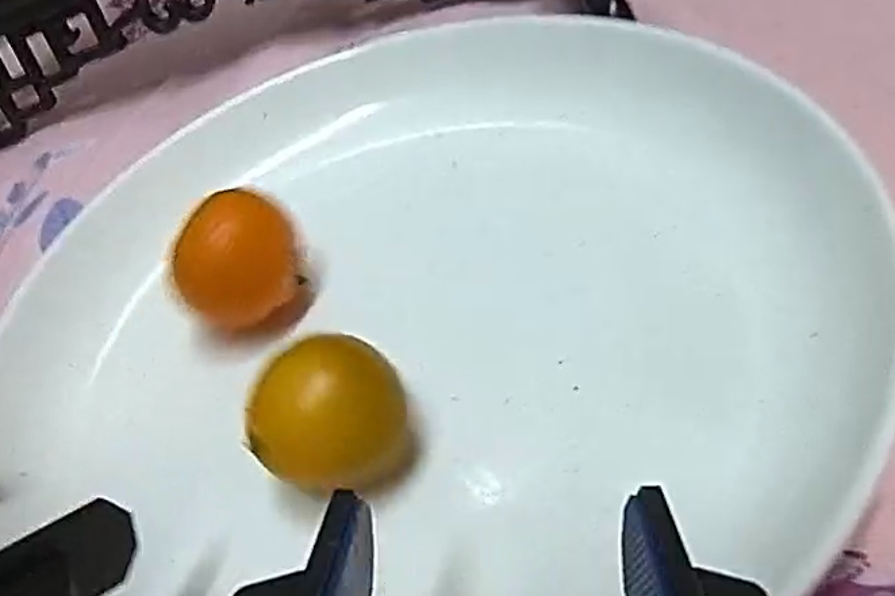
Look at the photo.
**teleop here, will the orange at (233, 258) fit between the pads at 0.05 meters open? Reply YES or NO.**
YES

